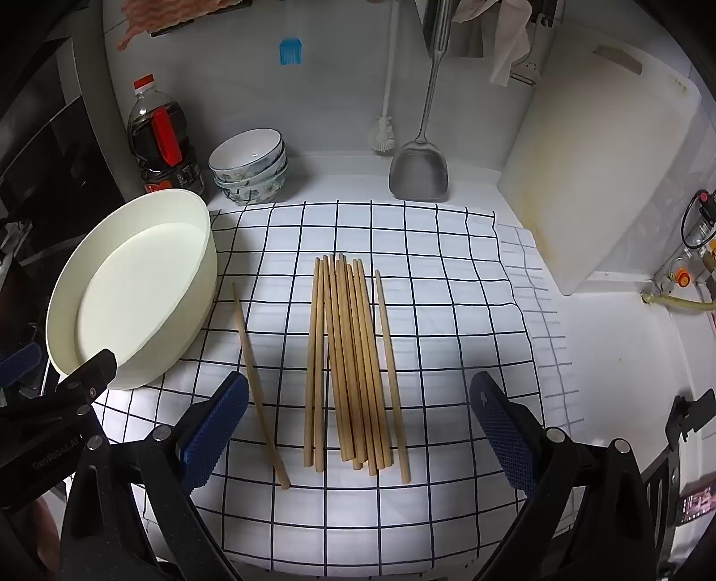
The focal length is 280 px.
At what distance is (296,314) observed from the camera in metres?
0.30

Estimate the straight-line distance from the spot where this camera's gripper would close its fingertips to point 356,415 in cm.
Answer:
13.0

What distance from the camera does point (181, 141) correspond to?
0.984 feet

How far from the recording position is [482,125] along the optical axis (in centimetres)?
37.4

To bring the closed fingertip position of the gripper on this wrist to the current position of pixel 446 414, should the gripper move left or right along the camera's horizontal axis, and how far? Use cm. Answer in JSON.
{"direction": "right", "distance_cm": 8.6}

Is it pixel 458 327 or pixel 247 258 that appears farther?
pixel 247 258

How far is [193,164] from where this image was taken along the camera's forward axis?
33.9 cm

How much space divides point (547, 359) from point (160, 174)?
0.59m

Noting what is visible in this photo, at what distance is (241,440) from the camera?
0.728 ft

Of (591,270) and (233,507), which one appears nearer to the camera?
(233,507)

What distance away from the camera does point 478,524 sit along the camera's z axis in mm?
181

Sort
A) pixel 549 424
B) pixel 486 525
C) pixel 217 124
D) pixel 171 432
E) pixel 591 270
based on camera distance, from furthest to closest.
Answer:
pixel 217 124 → pixel 591 270 → pixel 549 424 → pixel 486 525 → pixel 171 432

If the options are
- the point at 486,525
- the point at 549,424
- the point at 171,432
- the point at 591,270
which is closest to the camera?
the point at 171,432

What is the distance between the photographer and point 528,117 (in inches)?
12.86

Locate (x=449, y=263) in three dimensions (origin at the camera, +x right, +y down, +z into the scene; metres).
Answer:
(0.120, -0.055, 0.351)

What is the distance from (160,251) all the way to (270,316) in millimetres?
202

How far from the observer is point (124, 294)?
0.27 metres

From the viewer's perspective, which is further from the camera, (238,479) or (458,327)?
(458,327)

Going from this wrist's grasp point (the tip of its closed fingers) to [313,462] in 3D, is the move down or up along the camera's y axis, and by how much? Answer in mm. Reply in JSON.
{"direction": "down", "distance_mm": 107}

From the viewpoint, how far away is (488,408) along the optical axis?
3.56 inches

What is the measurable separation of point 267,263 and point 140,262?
200mm

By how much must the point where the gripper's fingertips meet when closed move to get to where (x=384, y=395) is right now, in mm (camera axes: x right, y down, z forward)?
(24, 52, 128)

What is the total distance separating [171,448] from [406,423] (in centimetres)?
22.1

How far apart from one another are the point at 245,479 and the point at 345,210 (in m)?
0.35

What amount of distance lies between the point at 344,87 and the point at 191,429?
450mm

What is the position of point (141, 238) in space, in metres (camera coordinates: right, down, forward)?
(-0.340, -0.103, 0.323)

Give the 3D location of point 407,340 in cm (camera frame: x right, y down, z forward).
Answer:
(5.2, 3.8, 29.0)
